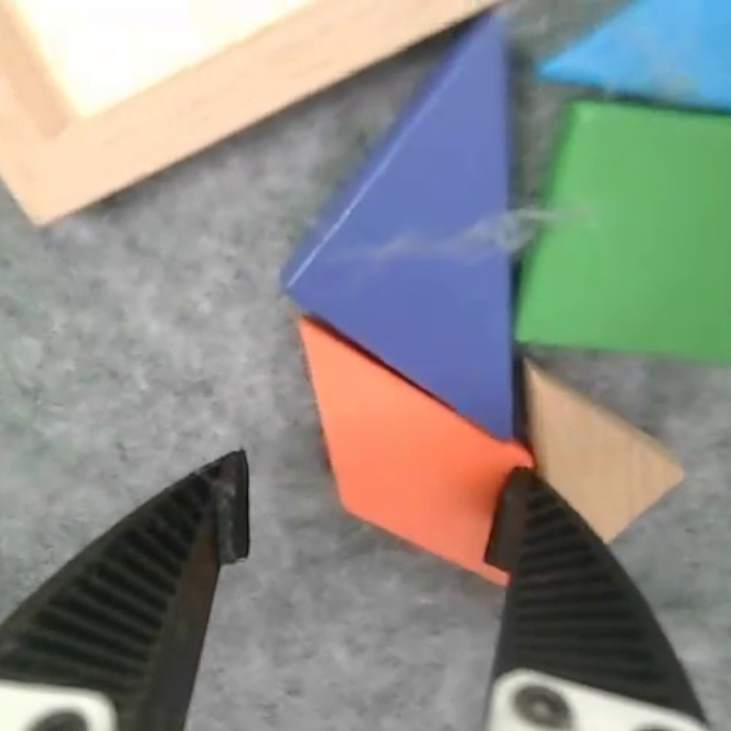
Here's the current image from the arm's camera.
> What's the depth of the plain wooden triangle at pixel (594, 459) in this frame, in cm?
About 11.4 centimeters.
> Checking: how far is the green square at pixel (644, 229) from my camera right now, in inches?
About 3.8 inches.
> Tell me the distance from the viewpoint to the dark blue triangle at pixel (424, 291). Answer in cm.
About 10.3 centimeters.
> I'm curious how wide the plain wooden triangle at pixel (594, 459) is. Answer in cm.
About 1.6 centimeters.
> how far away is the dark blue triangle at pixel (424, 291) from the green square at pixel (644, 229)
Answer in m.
About 0.031 meters.
